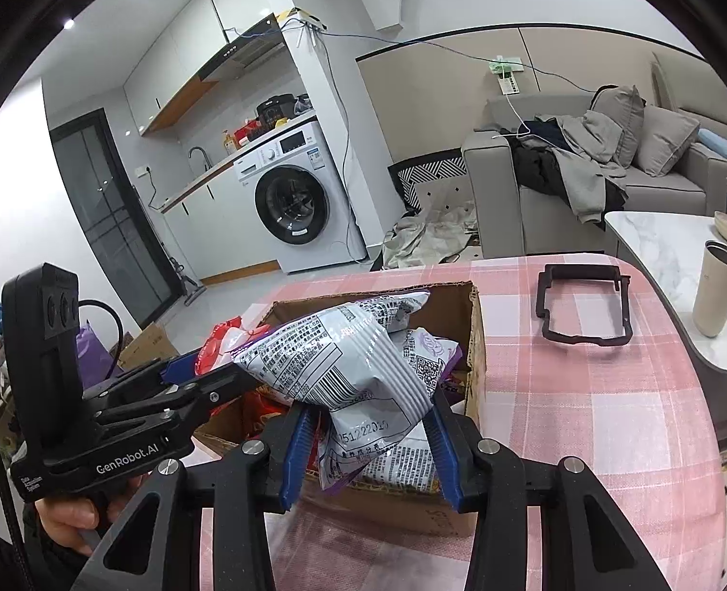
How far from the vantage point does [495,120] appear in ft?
4.777

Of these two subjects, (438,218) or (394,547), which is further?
(438,218)

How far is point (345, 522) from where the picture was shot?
7.72 inches

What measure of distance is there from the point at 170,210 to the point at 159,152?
0.734 meters

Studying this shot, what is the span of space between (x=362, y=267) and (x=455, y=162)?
3.017ft

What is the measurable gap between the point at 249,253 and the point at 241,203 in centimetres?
45.5

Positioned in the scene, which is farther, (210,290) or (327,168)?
(210,290)

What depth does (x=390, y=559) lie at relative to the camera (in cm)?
15.7

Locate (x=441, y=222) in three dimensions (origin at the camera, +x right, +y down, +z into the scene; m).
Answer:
(0.518, -0.494, 1.896)

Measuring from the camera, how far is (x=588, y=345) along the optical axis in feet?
0.838

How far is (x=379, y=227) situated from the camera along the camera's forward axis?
1750 mm

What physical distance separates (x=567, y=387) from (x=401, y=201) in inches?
77.71

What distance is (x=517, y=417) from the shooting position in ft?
0.749

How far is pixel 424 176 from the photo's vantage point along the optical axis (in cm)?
185.1

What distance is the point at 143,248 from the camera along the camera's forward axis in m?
2.294

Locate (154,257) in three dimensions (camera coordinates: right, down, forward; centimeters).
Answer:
(-210.3, -42.9, 241.1)

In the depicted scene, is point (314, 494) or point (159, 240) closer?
point (314, 494)

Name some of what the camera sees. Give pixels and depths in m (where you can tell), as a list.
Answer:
- silver-and-purple crinkled snack bag [351,366]: 0.095 m
- white marble side table [664,237]
- beige cylindrical cup [717,289]
